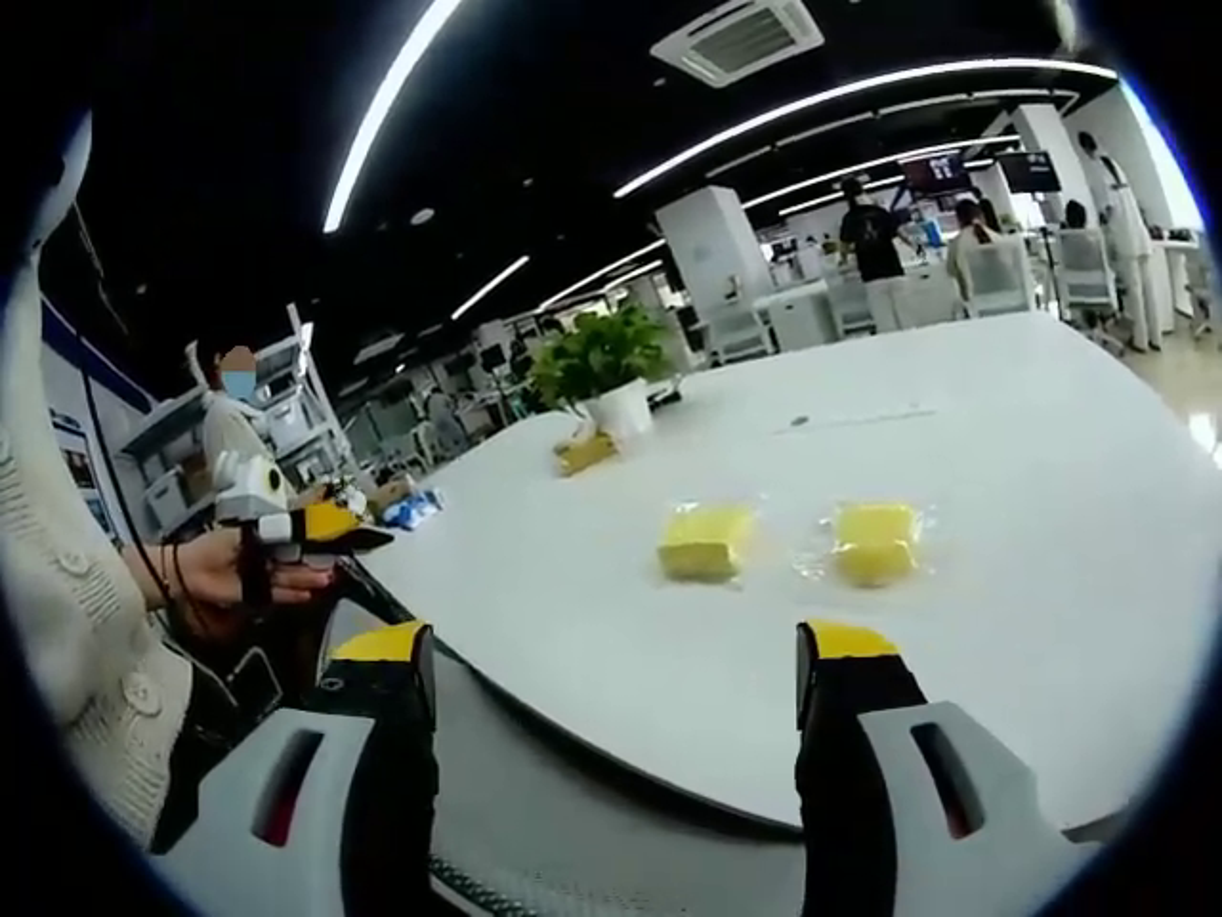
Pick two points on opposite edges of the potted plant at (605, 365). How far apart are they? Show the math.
Real span ≈ 27.5 cm
Edge pixels: (585, 407), (635, 306)
Apparent span = √((635 − 585)² + (407 − 306)²) = 113 px
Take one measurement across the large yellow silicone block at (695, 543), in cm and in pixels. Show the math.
Real span ≈ 8.8 cm
Edge pixels: (661, 543), (743, 543)
Apparent span = 743 − 661 = 82 px
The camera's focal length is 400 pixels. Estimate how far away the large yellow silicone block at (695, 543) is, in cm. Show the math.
Depth = focal length × real span / apparent span = 400 × 8.8 / 82 = 42.9 cm
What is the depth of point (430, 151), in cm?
220.9
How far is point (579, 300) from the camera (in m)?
5.828
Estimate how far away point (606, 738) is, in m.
0.259
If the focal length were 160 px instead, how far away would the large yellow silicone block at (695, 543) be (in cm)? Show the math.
Depth = focal length × real span / apparent span = 160 × 8.8 / 82 = 17.2 cm
